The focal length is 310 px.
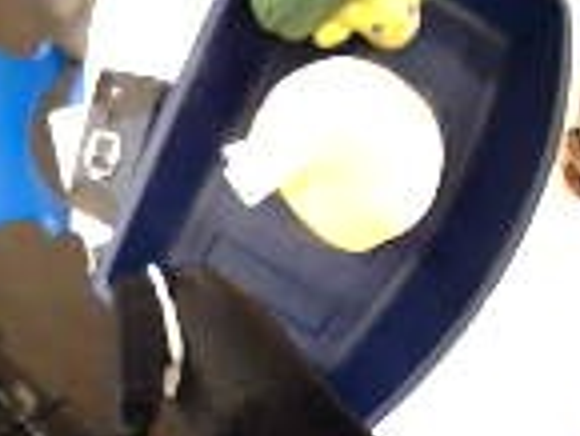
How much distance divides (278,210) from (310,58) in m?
0.142

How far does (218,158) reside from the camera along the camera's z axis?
0.971 ft

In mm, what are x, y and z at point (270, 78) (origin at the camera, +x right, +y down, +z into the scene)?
(-10, -128, 287)

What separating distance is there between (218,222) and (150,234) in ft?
0.232

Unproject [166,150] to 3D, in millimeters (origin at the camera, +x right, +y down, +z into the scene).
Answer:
(-89, -52, 220)

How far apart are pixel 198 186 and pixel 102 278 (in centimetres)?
12.6

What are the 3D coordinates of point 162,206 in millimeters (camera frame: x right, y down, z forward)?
(-105, -10, 251)

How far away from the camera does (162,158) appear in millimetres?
220

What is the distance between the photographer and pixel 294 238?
30.7cm

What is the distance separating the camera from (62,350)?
3.696 ft

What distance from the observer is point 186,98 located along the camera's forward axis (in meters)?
0.212

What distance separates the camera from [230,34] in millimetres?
220

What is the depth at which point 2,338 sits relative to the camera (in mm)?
1125

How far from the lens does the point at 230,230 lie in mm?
305

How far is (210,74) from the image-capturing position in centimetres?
22.3
